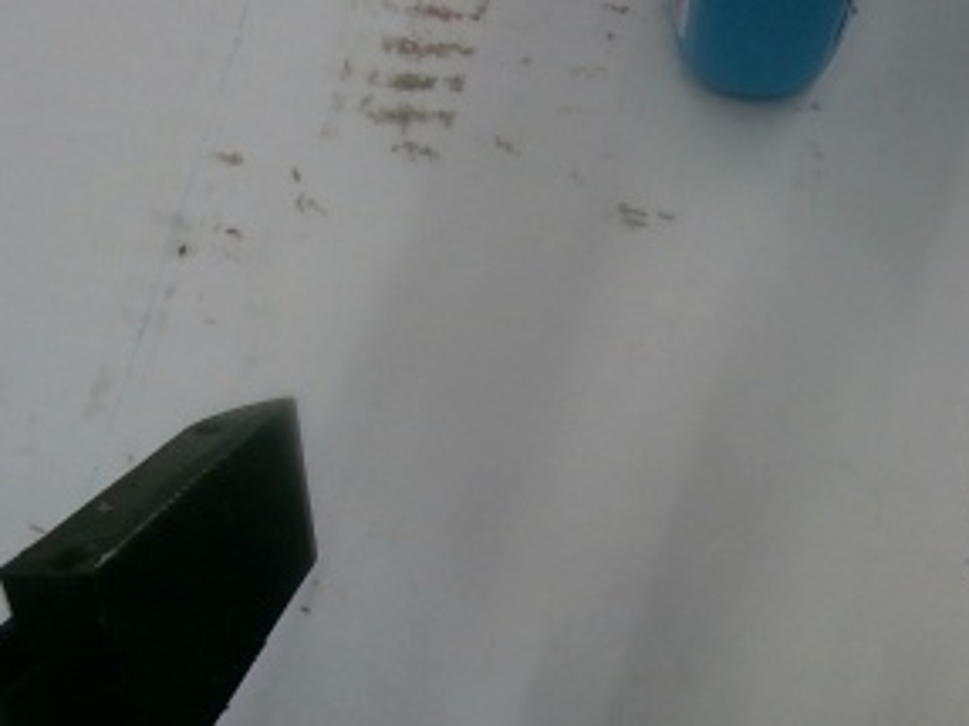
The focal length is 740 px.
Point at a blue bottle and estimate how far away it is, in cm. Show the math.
Location: (757, 42)
Opposite edges: (683, 48), (832, 48)
Span in pixels = 832 - 683 = 149 px
Real span ≈ 3.9 cm
Depth = focal length · real span / span in pixels = 740 · 3.9 / 149 = 19.4 cm
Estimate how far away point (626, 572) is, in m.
0.200
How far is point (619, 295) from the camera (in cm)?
20.9
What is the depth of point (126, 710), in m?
0.063
